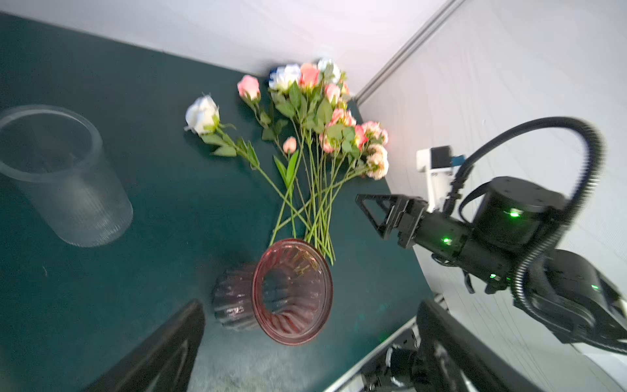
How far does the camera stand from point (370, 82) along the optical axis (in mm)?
853

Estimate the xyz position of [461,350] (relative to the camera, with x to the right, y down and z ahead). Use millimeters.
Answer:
(49, 48, 70)

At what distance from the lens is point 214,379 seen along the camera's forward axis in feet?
1.10

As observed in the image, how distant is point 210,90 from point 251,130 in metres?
0.12

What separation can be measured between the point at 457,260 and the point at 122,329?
0.46 metres

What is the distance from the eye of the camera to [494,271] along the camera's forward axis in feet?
0.84

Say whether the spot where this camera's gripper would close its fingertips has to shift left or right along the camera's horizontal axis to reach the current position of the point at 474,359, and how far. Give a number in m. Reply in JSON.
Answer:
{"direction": "right", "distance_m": 0.051}

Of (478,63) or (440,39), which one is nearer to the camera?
(478,63)

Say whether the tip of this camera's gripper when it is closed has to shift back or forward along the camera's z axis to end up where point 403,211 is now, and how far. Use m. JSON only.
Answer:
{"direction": "forward", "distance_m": 0.215}

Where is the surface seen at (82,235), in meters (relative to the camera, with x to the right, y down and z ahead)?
(-0.292, 0.056, 0.283)

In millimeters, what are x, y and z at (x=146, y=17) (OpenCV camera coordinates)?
(-306, -301, 412)

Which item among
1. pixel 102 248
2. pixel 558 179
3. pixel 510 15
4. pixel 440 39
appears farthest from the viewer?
pixel 440 39

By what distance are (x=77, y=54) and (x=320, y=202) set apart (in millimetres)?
542

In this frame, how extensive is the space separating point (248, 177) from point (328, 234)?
0.757ft

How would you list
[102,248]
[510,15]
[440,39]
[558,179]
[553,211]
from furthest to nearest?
1. [440,39]
2. [510,15]
3. [558,179]
4. [102,248]
5. [553,211]

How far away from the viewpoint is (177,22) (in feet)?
1.43

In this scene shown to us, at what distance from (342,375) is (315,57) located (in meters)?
0.75

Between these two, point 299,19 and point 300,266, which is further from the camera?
point 299,19

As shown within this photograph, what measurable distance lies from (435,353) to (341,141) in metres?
0.58

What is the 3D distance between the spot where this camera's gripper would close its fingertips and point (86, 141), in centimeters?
25.8

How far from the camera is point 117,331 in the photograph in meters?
0.30

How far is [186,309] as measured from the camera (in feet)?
0.28

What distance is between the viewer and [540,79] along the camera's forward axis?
51.0cm

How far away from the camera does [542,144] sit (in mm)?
511

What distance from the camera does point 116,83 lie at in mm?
414

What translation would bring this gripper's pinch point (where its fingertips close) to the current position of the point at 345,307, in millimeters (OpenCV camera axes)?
(85, 205, 410)

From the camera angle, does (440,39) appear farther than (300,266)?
Yes
